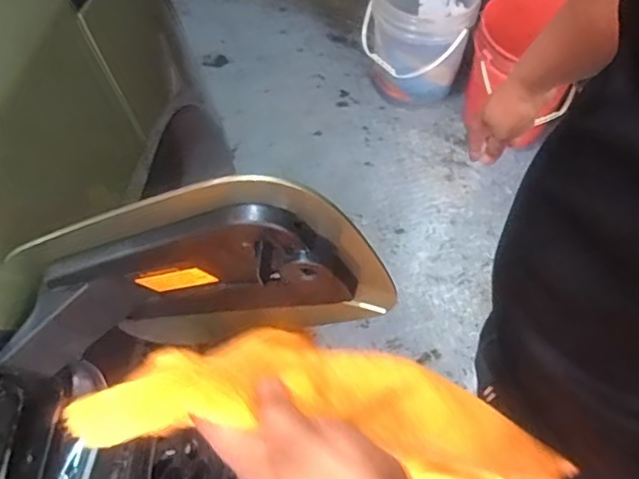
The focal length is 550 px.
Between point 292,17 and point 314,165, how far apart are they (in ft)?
1.96

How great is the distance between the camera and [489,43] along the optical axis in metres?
1.41

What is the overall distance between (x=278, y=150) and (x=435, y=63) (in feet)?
1.74

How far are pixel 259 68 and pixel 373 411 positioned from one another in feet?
5.27

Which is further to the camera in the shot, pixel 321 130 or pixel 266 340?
pixel 321 130

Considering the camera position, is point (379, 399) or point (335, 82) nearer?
point (379, 399)

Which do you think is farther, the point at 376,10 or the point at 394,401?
the point at 376,10

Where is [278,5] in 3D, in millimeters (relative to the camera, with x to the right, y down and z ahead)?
(-142, -827, 1963)

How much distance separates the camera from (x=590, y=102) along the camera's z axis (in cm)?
33.4

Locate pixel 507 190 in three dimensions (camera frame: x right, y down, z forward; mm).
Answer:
(566, -146, 1595)

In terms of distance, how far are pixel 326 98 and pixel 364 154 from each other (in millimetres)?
225

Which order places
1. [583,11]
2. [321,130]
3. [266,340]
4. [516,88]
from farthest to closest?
[321,130]
[516,88]
[583,11]
[266,340]

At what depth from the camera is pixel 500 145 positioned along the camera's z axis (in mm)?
696

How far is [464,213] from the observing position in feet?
5.12

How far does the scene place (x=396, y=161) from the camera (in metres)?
1.64

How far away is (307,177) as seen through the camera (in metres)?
1.64

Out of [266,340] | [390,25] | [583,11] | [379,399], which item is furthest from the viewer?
[390,25]

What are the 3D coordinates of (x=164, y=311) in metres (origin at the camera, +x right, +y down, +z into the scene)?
(-0.120, 0.056, 0.442)

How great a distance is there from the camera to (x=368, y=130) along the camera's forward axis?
66.51 inches

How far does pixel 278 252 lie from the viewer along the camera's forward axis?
0.33 m

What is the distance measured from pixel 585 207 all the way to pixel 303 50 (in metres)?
1.65

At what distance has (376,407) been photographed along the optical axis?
374 mm

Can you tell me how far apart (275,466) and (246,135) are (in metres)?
1.47
